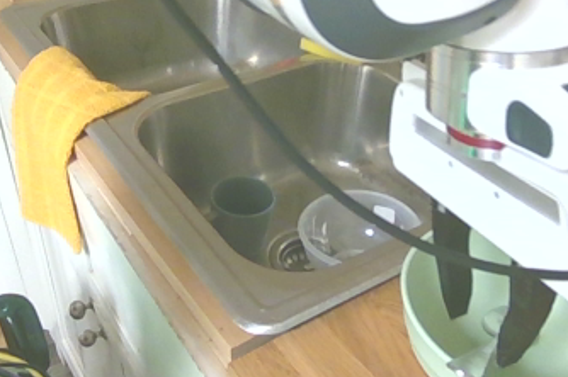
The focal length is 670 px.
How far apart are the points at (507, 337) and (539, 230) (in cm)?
9.8
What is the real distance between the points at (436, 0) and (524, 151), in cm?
10.5
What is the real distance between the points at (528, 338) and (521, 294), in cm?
4.2
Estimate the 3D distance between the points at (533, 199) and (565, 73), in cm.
6.9
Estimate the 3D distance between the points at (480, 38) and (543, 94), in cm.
4.2
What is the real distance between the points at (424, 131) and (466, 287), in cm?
12.6
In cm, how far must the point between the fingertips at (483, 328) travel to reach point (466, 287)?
3.3
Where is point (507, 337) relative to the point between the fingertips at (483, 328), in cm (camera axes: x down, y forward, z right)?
-0.5, -4.5, -0.1
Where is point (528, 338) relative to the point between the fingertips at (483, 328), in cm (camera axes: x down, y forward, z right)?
-0.4, -4.6, 1.2
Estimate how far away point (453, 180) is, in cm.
42.9
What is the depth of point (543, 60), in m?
0.34
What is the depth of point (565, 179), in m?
0.32
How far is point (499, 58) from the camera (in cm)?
33.9
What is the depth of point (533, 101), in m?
0.32
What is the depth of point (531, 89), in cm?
33.0
